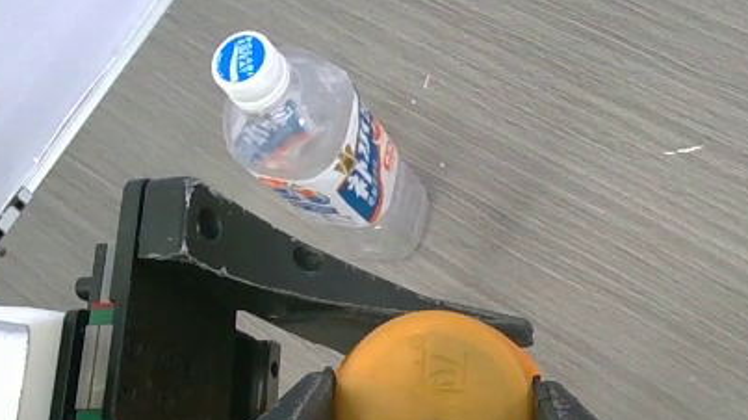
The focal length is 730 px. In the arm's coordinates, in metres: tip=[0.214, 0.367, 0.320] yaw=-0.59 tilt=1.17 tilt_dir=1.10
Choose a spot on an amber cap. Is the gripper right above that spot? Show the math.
Amber cap: at (435, 389)
Going straight down, the gripper lands at: (438, 397)
Gap right in the image ≈ 0.005 m
Gap up in the image ≈ -0.002 m
Image right, in the arm's axes = (cos(yaw), sin(yaw)) = (cos(-0.59), sin(-0.59)) = (0.831, -0.556)
Image up, in the arm's axes = (-sin(yaw), cos(yaw)) = (0.556, 0.831)
Move = gap right · image right + gap up · image up = 0.005 · (0.831, -0.556) + (-0.002) · (0.556, 0.831) = (0.003, -0.004) m
Target = tip + move = (0.214, 0.367) + (0.003, -0.004) = (0.217, 0.363) m
Distance to move = √(0.003² + (-0.004)²) = 0.005 m
Lined up (within 0.02 m)? 0.005 < 0.02, so yes
